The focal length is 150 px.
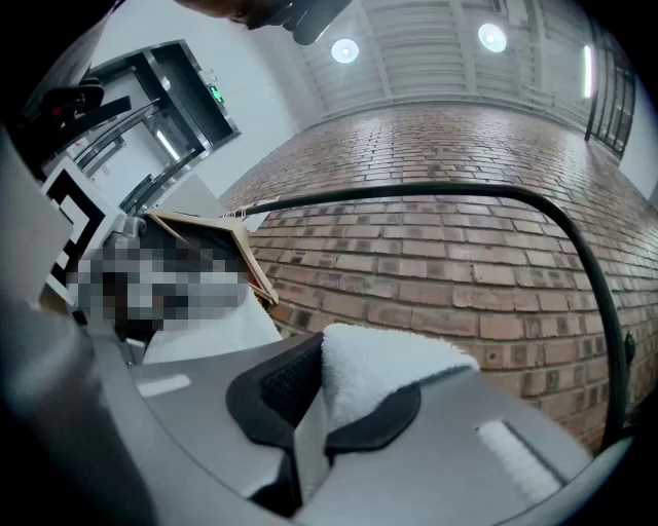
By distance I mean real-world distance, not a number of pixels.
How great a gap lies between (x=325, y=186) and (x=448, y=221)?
57.6 centimetres

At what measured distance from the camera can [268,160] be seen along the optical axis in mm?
1779

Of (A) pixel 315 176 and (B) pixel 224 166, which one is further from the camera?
(B) pixel 224 166

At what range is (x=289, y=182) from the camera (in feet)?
3.153

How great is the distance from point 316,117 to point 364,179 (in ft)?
11.280

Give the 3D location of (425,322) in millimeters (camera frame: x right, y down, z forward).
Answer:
(192, 123, 273)

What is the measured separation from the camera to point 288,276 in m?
0.471

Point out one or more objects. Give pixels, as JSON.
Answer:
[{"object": "rail", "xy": [463, 191]}]

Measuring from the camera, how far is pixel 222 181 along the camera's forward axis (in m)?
1.830

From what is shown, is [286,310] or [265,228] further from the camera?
[265,228]

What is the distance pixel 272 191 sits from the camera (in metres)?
0.975

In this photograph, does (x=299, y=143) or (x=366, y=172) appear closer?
(x=366, y=172)

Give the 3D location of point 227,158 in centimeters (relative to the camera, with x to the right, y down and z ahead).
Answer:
(-151.2, -152.1, 181.2)

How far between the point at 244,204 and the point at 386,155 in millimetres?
1033

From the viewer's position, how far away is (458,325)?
243 millimetres

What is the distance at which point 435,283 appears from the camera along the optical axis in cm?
30.7

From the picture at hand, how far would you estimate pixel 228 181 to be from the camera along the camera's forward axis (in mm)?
1888

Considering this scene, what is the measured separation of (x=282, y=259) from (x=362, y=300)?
12.41 inches
